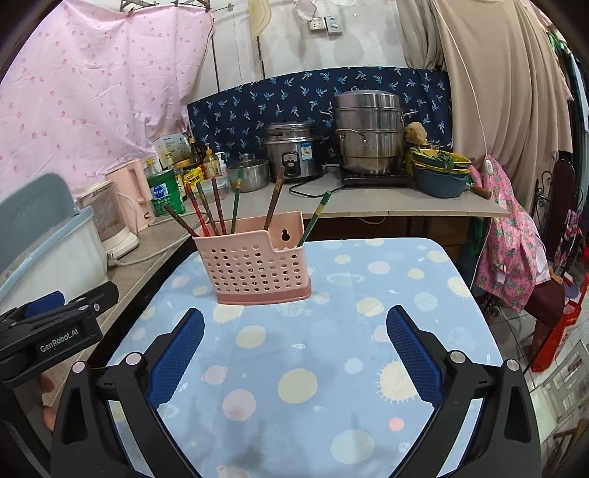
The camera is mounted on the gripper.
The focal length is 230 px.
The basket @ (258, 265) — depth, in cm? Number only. 37.6
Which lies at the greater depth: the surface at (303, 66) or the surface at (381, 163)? surface at (303, 66)
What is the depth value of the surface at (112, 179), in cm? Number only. 55.5
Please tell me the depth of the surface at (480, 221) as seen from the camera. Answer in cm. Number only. 69.7
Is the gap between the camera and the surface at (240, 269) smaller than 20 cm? no
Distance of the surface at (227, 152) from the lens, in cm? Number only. 123.0
